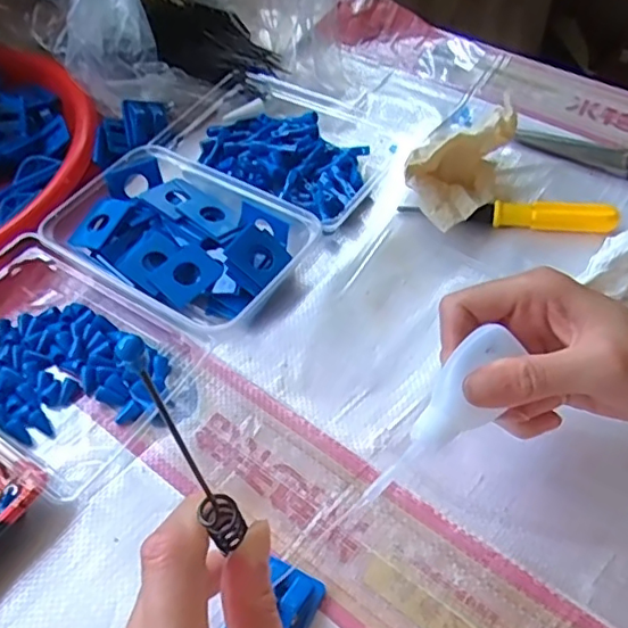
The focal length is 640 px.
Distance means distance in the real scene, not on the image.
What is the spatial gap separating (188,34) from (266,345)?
0.342 meters

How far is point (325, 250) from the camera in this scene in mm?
458

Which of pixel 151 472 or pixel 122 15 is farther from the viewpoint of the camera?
pixel 122 15

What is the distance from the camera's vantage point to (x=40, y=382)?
0.392 meters

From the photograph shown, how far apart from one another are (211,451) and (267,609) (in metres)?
0.161

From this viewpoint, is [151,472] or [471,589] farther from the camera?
[151,472]

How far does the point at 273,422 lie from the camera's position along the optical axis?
0.368 meters

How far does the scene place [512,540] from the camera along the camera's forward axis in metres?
0.321

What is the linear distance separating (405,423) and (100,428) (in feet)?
0.581

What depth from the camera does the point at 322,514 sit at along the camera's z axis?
33.4cm

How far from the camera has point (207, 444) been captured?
365 mm

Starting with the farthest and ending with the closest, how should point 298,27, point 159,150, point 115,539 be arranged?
point 298,27
point 159,150
point 115,539

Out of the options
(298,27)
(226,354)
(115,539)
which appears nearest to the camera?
(115,539)

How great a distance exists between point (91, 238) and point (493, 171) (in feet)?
0.981

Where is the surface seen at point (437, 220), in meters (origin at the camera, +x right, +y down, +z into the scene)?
(0.083, -0.063, 0.433)

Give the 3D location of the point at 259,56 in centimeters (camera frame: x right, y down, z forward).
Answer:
(-4.7, -22.3, 55.8)

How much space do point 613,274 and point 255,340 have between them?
0.227 m

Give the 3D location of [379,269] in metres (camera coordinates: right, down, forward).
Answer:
(0.045, -0.031, 0.438)

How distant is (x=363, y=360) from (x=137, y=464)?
0.475 ft

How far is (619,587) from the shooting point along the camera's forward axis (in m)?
0.303

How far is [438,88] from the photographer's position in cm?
56.9

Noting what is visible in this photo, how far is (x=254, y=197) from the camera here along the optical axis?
0.441 m

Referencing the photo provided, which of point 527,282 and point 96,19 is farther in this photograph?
point 96,19
